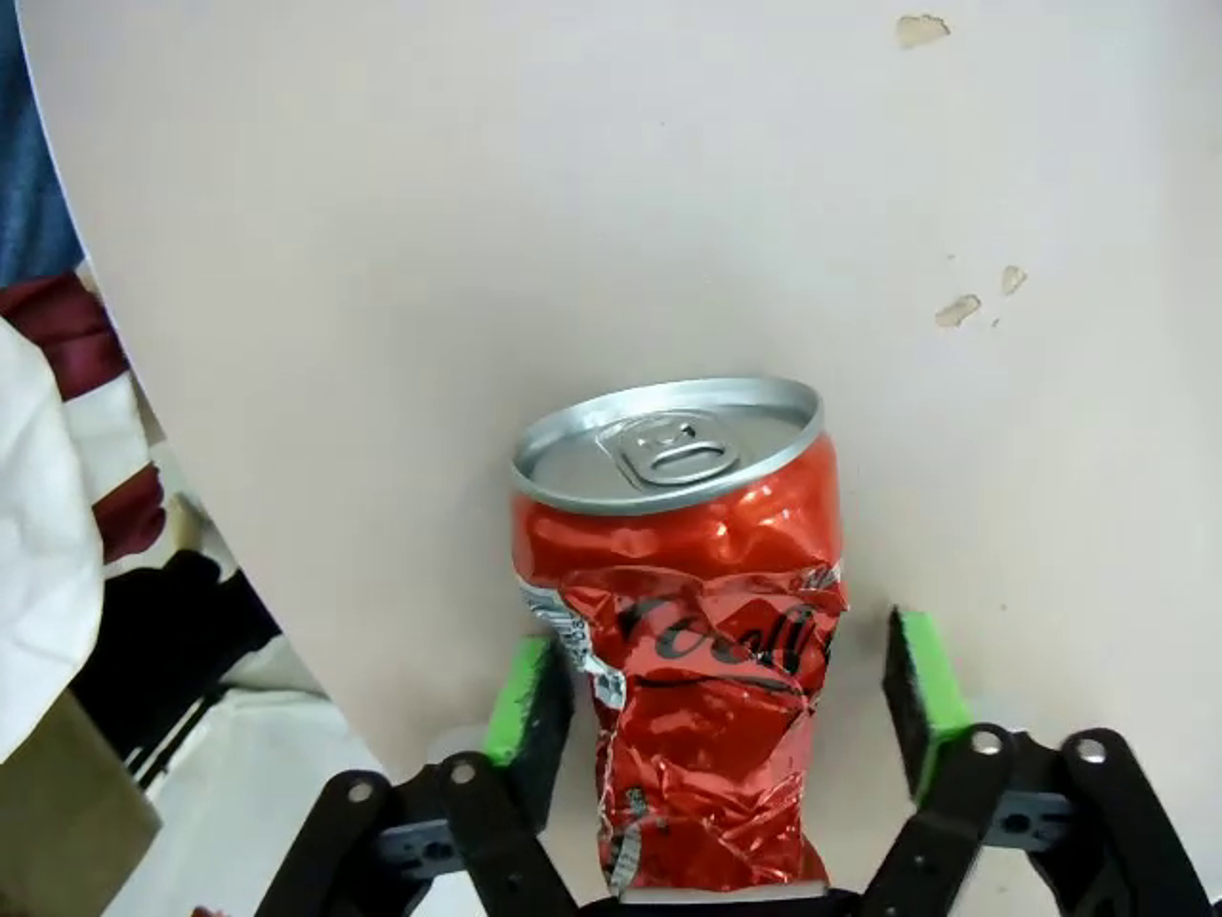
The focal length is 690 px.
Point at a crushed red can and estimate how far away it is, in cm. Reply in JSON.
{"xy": [680, 575], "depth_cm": 9.2}
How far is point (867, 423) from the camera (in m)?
0.133
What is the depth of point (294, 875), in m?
0.076
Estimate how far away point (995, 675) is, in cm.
15.0
